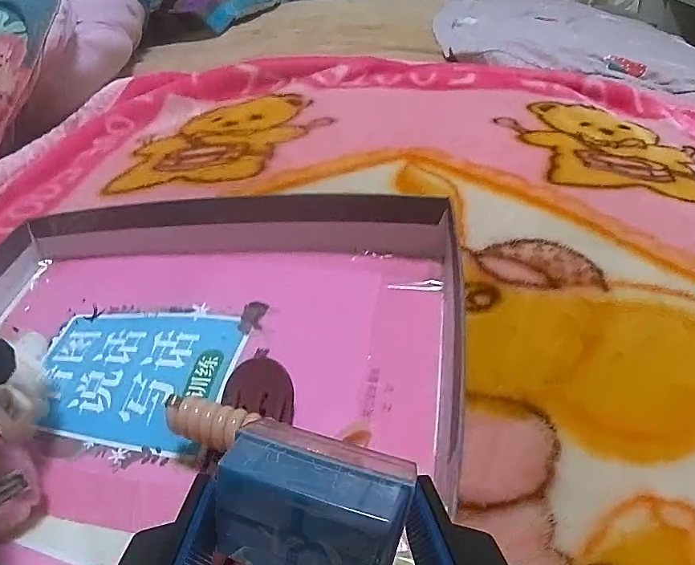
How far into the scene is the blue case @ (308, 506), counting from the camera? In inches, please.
That's 3.8 in.
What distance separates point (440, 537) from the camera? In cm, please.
Close to 8.5 cm.
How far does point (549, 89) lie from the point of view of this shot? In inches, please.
20.2 in from the camera.
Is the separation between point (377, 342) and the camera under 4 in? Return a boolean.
False
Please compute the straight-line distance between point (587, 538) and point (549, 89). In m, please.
~0.508 m
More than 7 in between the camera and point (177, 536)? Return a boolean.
False
